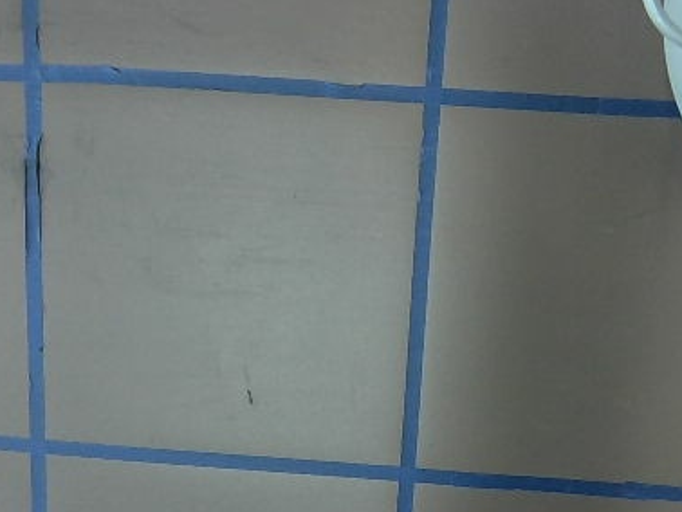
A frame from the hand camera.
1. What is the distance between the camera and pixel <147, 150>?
20.4 inches.
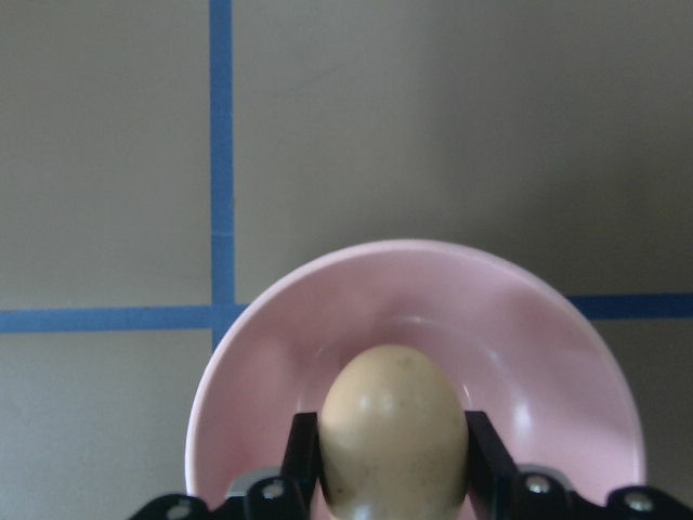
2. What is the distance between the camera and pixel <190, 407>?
8.3 inches.
